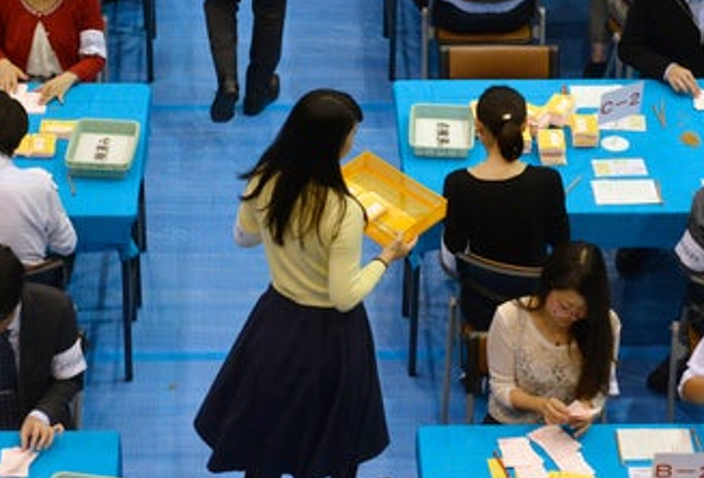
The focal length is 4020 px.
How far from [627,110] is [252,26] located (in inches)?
129

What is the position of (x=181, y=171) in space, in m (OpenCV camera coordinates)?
(-0.69, -0.28, 16.41)

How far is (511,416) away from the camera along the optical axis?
39.3ft

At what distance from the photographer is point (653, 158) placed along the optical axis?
13881 millimetres

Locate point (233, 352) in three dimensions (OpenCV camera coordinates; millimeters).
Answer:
(-349, 333, 11858)

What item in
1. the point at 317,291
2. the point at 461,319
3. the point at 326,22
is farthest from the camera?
the point at 326,22

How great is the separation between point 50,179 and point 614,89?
2447 millimetres

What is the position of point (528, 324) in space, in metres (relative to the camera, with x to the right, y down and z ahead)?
(0.51, 0.25, 11.62)

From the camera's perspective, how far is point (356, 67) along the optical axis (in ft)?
58.0

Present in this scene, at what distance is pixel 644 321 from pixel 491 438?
141 inches

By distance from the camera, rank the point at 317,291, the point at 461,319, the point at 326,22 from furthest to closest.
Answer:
the point at 326,22
the point at 461,319
the point at 317,291

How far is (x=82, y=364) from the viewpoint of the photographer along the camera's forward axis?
1187 cm

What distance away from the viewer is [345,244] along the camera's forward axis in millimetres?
11052

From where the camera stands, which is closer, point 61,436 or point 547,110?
point 61,436

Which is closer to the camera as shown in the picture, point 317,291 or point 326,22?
point 317,291

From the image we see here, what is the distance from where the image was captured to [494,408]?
12066 millimetres

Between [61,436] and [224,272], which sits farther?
[224,272]

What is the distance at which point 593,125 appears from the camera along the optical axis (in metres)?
14.0

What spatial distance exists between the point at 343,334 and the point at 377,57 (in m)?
6.40

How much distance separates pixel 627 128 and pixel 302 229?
3335mm

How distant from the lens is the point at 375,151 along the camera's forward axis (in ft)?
54.8

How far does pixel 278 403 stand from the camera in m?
11.7

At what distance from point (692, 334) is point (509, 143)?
113 cm
